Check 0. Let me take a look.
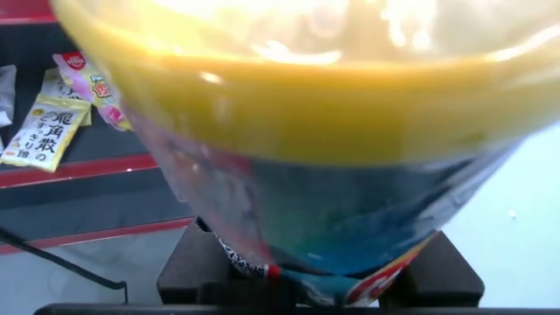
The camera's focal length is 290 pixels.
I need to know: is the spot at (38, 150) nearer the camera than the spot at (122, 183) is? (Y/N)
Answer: Y
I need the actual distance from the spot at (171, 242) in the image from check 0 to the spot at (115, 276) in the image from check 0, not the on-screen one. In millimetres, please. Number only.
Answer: 211
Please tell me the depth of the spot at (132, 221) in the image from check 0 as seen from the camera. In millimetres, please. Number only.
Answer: 975
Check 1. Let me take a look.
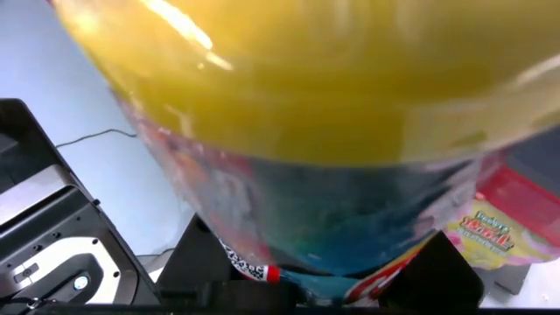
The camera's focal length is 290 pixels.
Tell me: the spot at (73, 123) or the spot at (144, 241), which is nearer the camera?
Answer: spot at (144, 241)
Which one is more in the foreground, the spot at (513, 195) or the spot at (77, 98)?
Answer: spot at (513, 195)
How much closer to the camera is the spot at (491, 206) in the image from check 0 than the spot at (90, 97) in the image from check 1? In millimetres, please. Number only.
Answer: 209
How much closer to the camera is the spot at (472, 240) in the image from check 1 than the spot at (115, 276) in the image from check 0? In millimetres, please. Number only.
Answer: 481
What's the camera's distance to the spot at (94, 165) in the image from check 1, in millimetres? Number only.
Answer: 1354
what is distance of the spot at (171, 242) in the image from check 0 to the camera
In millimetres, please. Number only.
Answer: 1050
